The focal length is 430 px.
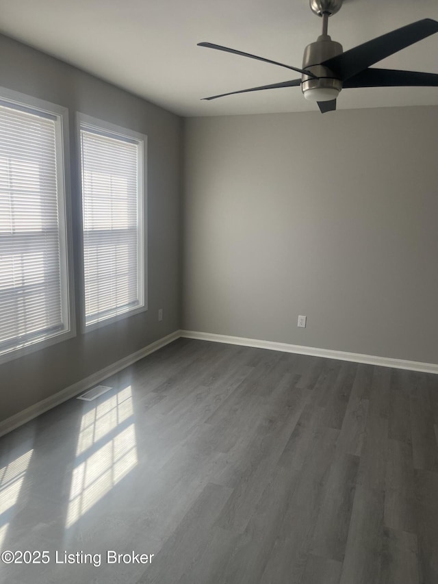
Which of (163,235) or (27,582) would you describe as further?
(163,235)

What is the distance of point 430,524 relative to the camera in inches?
82.5

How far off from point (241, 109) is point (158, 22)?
6.60 feet

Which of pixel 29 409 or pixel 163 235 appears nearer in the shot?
pixel 29 409

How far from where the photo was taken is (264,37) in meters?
2.52

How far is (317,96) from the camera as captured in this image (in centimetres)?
204

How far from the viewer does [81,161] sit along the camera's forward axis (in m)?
3.30

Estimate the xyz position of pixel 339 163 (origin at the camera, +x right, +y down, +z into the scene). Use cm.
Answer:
(118, -126, 422)

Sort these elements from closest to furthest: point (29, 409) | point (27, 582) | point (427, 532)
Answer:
point (27, 582), point (427, 532), point (29, 409)

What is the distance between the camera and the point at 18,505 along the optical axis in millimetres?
2123

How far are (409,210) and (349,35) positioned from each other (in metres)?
2.04

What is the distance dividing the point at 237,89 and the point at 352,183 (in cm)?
144

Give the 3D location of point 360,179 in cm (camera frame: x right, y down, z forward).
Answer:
(137, -109, 418)

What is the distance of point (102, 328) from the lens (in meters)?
3.73

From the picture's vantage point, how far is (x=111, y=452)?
2.62 metres

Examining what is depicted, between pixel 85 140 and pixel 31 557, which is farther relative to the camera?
pixel 85 140

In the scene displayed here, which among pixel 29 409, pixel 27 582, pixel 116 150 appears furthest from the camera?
pixel 116 150

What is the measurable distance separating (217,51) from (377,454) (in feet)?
8.92

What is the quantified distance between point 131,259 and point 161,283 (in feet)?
2.10

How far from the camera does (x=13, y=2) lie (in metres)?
2.16

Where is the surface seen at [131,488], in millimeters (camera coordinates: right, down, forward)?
(-462, 1041, 2285)

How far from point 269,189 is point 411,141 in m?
1.39

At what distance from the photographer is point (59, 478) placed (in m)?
2.34
